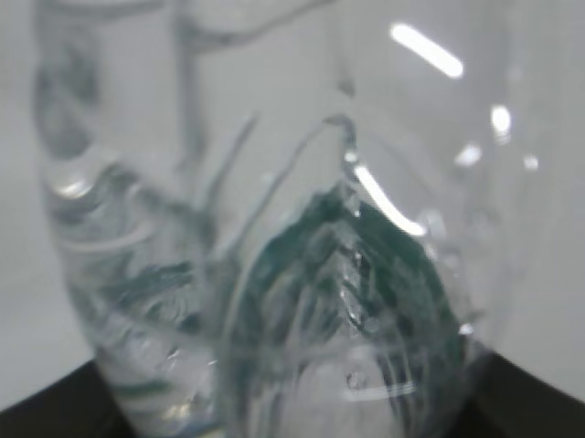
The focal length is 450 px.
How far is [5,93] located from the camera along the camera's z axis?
0.208 meters

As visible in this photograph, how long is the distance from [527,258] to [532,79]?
5.60 inches

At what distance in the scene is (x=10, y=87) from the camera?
8.27 inches

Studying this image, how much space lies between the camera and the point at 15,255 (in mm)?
222

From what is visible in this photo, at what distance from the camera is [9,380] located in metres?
0.226

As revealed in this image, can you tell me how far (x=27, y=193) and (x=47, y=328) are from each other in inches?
3.05

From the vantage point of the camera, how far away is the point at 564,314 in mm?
343

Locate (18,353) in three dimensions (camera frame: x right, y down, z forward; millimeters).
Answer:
(-141, 77, 231)

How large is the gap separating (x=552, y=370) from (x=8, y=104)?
1.283 ft

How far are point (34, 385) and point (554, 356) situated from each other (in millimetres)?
349

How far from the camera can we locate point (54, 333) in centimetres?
25.4

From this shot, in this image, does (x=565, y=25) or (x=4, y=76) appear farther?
(x=565, y=25)

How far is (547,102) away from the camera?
35.8 centimetres

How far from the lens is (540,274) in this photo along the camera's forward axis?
0.345 metres

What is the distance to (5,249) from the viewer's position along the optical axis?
0.707 ft

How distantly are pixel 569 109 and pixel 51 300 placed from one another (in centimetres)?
38.5

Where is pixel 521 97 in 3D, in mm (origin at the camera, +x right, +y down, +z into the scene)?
(181, -84, 361)

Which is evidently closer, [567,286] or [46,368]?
[46,368]

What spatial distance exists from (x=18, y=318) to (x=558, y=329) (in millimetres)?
358

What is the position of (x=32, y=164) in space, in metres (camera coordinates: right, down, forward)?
(-0.129, -0.019, 0.223)
